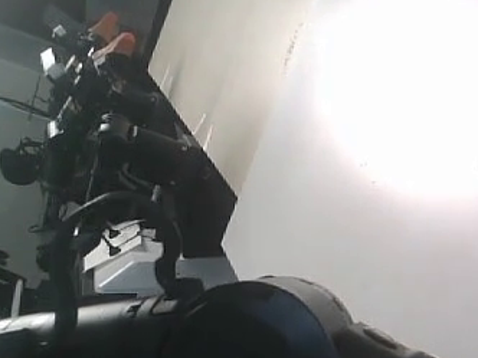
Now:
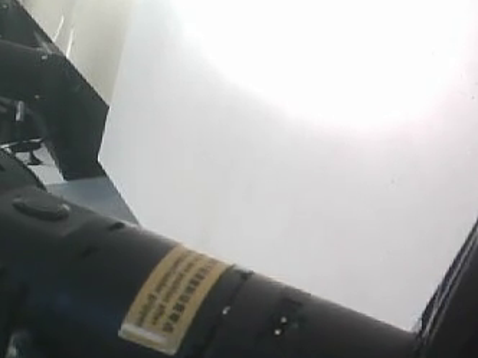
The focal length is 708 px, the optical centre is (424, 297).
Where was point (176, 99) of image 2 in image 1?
[302, 198]
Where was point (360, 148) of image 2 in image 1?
[476, 262]
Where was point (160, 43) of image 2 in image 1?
[293, 146]
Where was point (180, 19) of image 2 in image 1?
[315, 127]
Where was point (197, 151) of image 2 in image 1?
[317, 247]
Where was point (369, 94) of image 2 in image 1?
out of view
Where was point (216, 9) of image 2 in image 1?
[350, 122]
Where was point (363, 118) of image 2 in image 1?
out of view
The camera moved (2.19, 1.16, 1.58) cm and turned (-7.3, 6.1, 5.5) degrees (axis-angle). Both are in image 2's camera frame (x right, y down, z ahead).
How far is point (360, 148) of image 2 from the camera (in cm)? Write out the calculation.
In image 1: (476, 262)
Lens distortion: small
With the camera's turn undone = (476, 262) rotated by (7.3, -6.1, -5.5) degrees = (393, 169)
Disparity in x = 393 − 360 = 33 px
Pixels from centre = 393 − 424 = -31 px
Depth = (focal length × move right − pixels from centre × move ahead) / disparity = (708 × 2.19 − (-31) × 1.58) / 33 = (1550.52 − (-48.98)) / 33 = 1599.5 / 33 = 48.5 cm
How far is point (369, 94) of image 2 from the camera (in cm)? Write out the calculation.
In image 1: out of view, so can't triangulate
Estimated depth ≈ 48.9 cm
